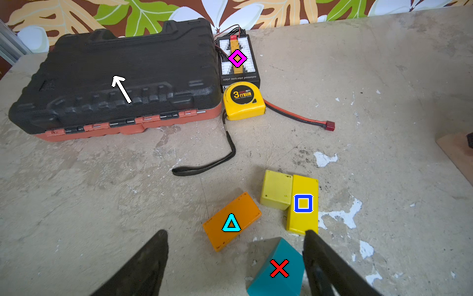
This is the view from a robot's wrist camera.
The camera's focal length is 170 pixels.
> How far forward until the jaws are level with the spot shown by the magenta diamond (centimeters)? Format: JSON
{"estimate_cm": 26.6}
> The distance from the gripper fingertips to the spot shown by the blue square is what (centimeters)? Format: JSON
{"estimate_cm": 11.2}
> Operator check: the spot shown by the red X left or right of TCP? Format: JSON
{"estimate": "right"}
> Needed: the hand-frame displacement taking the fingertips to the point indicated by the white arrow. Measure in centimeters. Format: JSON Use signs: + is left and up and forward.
{"left_cm": 16.2, "up_cm": 6.5, "forward_cm": 18.5}
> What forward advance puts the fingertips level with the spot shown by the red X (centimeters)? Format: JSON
{"estimate_cm": 2.2}
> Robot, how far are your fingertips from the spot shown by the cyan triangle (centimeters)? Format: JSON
{"estimate_cm": 8.2}
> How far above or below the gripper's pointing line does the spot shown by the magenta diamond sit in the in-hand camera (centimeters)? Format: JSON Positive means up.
{"up_cm": 8.5}
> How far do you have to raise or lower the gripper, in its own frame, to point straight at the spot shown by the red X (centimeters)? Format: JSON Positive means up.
{"up_cm": -6.5}
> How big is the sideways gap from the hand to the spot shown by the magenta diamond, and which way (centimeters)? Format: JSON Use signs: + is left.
{"left_cm": -0.8}
